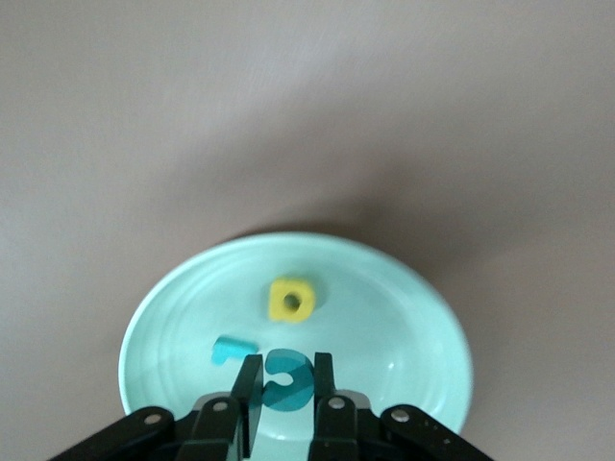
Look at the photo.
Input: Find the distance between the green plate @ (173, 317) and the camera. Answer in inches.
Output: 8.2 in
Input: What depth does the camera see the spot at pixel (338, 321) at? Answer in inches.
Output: 8.4 in
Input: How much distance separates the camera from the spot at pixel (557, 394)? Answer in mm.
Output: 238 mm
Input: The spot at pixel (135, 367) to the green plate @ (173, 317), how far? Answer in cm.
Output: 3.8 cm
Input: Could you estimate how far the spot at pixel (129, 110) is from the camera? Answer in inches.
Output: 7.4 in
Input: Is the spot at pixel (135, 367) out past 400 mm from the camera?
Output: no
